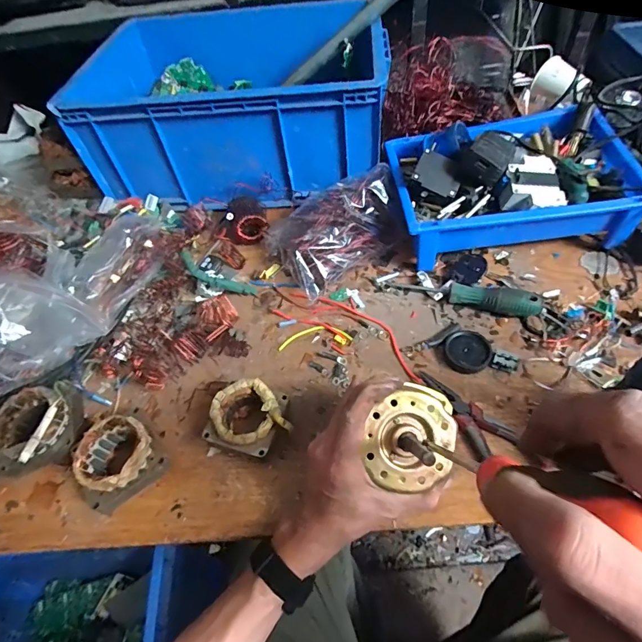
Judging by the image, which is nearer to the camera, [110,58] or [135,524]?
[135,524]

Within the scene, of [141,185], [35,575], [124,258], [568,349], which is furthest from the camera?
[35,575]

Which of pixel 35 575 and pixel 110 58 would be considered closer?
pixel 110 58

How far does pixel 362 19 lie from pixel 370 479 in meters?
0.68

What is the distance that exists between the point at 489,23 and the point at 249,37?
694 mm

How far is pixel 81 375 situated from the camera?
52.3 cm

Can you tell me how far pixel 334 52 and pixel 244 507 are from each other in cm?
69.4

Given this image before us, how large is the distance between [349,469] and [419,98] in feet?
1.91

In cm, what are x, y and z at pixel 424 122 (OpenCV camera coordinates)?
(16.0, -30.8, 62.6)

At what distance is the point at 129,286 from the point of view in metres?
0.57

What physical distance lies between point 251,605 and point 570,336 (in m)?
0.45

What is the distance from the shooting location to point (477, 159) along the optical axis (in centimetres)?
50.2

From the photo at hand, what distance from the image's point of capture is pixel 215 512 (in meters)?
0.42

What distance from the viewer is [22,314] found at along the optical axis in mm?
486

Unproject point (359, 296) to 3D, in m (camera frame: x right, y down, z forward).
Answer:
(0.054, -0.034, 0.563)

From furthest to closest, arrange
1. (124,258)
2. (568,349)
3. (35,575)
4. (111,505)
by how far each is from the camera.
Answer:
(35,575) → (124,258) → (568,349) → (111,505)

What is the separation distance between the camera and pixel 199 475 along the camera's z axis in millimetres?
443

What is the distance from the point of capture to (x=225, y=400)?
0.44 m

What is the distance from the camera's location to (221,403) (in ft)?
1.42

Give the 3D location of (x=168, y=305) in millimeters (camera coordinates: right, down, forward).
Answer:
(-216, -23, 579)

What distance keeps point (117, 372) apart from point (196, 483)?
0.18 metres

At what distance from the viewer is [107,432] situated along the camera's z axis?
1.426 feet

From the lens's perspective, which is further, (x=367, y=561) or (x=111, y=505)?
(x=367, y=561)
